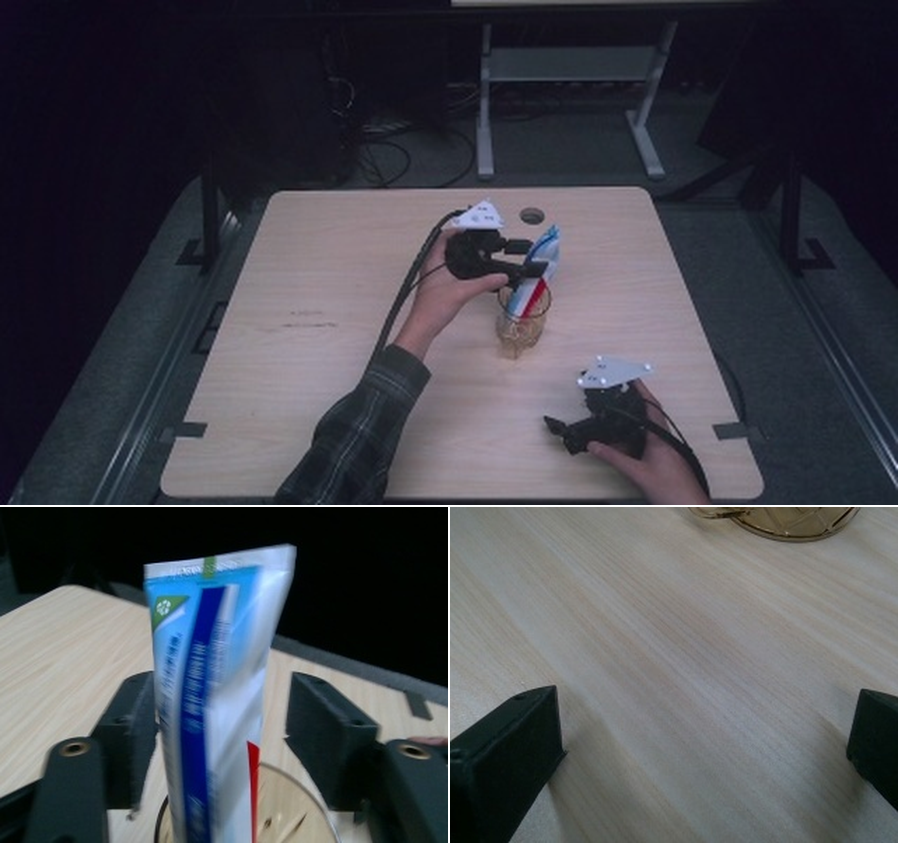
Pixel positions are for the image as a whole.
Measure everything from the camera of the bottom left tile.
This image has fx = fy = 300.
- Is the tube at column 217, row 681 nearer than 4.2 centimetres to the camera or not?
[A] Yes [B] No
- B
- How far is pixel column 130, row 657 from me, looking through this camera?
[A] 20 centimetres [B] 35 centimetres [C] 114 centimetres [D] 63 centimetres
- B
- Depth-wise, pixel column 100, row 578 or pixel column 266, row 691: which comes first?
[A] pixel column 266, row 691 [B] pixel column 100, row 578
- A
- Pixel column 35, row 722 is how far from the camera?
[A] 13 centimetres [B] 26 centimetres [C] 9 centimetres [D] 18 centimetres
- B
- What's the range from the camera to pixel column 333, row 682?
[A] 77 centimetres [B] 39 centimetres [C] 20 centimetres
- B
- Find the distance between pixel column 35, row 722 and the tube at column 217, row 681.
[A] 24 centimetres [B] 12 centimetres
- A
